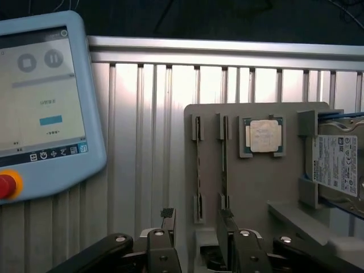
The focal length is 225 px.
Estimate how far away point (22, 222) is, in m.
0.32
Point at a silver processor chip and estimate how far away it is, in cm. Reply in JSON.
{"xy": [265, 136], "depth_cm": 30.1}
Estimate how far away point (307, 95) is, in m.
0.32
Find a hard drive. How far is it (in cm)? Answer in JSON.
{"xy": [335, 165], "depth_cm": 25.0}
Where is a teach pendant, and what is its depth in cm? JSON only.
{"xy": [40, 113], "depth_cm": 28.3}
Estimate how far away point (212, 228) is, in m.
0.31
